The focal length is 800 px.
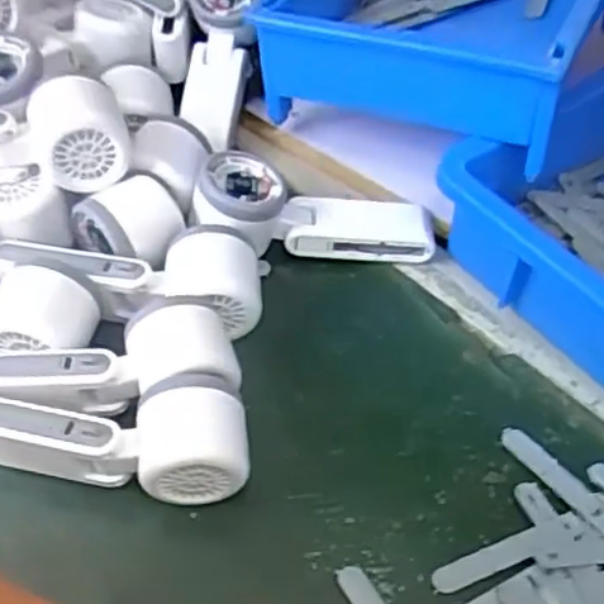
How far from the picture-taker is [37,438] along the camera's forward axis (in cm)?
42.9

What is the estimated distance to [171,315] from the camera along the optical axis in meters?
0.484

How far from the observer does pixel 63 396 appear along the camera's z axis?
0.466 meters

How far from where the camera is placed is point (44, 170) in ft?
1.768

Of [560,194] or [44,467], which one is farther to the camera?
[560,194]

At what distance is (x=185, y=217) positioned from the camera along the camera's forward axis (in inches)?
22.28

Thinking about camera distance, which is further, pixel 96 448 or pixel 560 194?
pixel 560 194

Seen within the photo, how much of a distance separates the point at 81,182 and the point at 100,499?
0.210 m

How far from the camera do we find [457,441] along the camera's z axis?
490 millimetres

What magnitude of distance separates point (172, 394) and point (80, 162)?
18.0cm

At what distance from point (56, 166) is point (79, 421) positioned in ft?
0.606

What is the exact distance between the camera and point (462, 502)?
46.1 centimetres

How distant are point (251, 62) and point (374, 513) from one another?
0.387 metres

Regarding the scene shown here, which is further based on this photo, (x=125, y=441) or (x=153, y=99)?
(x=153, y=99)

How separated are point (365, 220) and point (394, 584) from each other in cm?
26.5

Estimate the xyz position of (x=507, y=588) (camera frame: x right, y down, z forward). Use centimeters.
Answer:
(11.2, 15.7, 41.9)

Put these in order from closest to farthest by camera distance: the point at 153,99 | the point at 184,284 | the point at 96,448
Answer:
the point at 96,448, the point at 184,284, the point at 153,99

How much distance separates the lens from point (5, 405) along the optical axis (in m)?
0.443

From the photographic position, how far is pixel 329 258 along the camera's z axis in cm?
59.2

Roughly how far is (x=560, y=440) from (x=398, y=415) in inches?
4.06

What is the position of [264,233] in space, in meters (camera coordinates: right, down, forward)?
(-0.026, -0.045, 0.579)

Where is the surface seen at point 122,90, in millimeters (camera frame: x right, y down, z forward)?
(-132, -151, 625)

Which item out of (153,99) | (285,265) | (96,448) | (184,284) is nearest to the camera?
(96,448)
